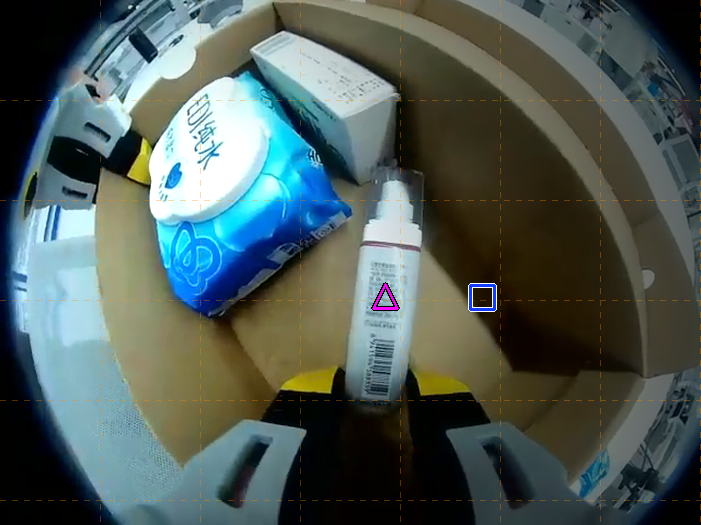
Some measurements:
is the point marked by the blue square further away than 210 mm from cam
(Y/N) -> N
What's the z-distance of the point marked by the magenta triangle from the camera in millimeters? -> 96 mm
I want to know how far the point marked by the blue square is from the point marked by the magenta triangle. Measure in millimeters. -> 64 mm
